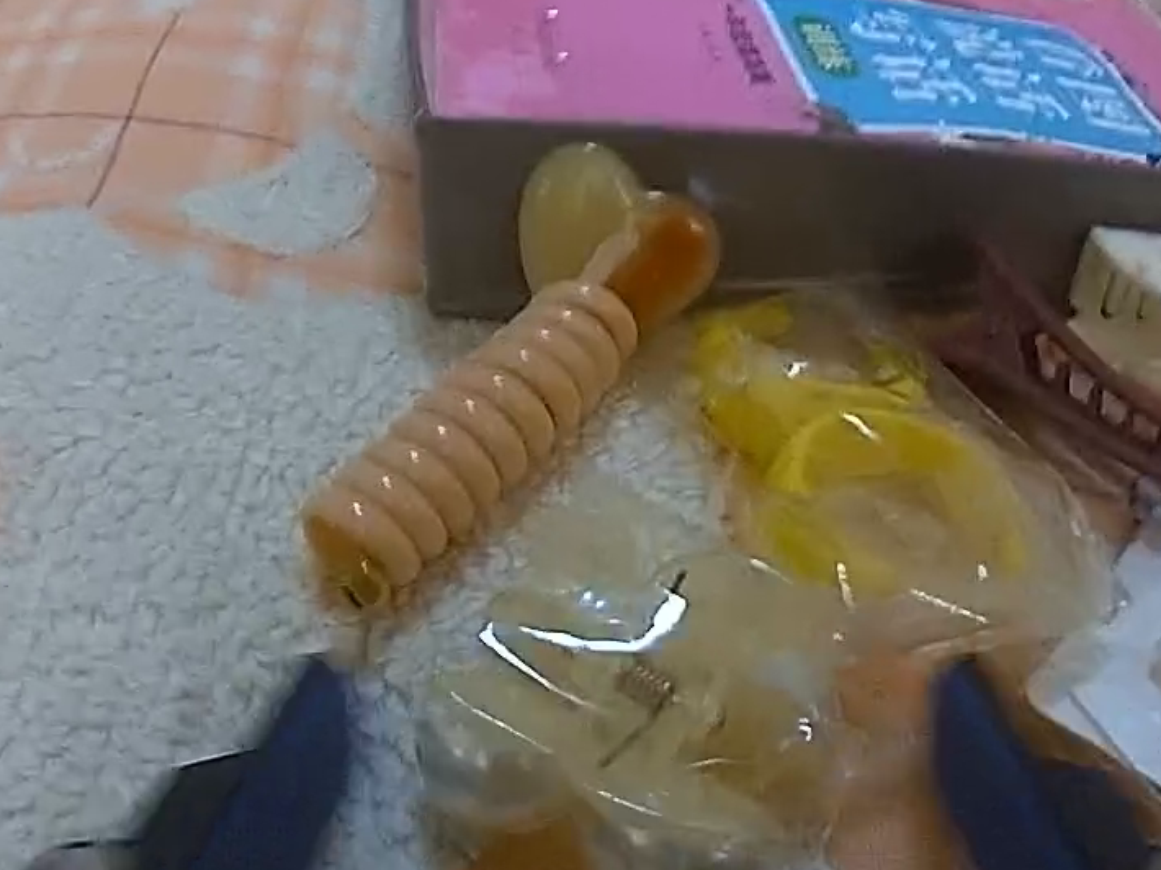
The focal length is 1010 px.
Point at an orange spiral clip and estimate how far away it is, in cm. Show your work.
Position in the image: (504, 412)
Endpoints: (473, 353), (558, 450)
Span in the image = sqrt((558 - 473)**2 + (450 - 353)**2) = 129 px
True span ~ 1.8 cm
Depth = focal length * true span / span in the image = 1010 * 1.8 / 129 = 14.1 cm
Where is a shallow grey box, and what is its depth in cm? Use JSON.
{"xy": [803, 206], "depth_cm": 16.7}
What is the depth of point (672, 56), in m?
0.252
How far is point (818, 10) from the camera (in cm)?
27.8
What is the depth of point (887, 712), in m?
0.126
